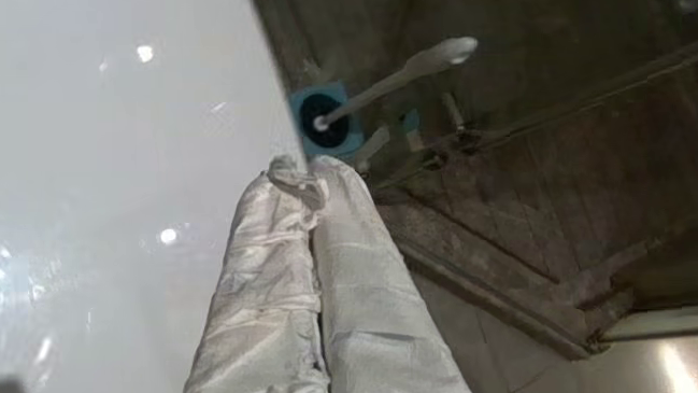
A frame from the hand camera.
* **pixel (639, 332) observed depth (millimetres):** 1302
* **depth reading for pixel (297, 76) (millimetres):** 1041
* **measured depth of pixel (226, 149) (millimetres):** 526
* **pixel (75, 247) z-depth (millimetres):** 450
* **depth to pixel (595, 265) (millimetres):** 1331
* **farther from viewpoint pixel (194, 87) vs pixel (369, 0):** pixel (369, 0)
